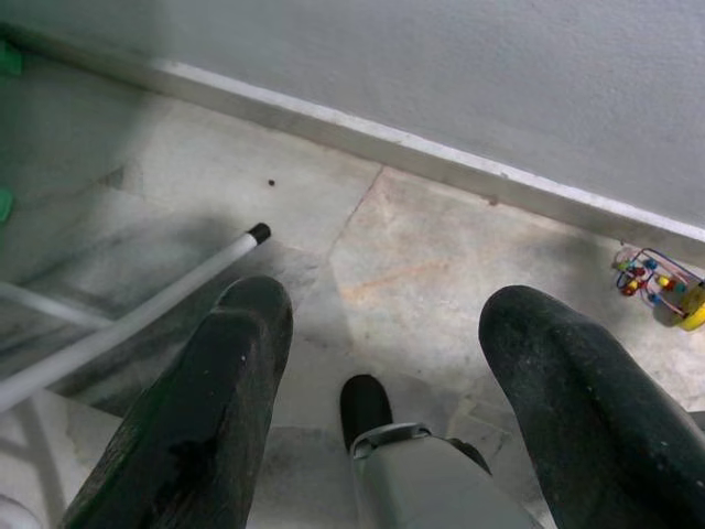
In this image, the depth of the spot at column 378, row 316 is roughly 26 in.
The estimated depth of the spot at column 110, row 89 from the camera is 32 in.
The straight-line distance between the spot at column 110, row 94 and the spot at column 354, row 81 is 21 in.
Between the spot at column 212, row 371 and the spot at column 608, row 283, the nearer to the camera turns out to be the spot at column 212, row 371.
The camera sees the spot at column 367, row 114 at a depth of 24 in.
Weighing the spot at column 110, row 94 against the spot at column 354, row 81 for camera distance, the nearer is the spot at column 354, row 81.
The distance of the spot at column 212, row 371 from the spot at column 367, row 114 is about 23 in.
